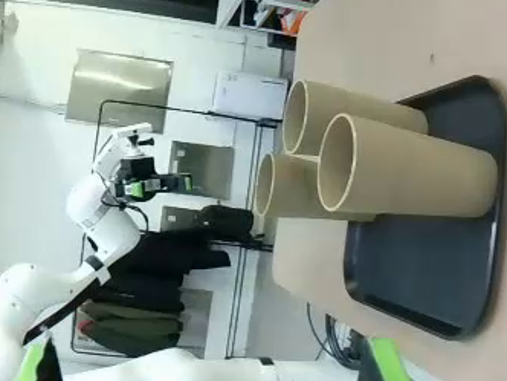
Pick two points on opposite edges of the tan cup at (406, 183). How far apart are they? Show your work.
Real size ≈ 7.2 cm
Edges: (404, 214), (411, 131)
Size in the image = √((411 - 404)² + (214 - 131)²) = 83 px
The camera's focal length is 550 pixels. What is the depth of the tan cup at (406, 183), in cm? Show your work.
Depth = focal length · real size / size in the image = 550 · 7.2 / 83 = 47.7 cm
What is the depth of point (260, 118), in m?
4.384
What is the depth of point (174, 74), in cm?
456.1
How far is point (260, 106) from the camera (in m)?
4.336
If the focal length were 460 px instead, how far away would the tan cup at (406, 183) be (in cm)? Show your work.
Depth = focal length · real size / size in the image = 460 · 7.2 / 83 = 39.9 cm
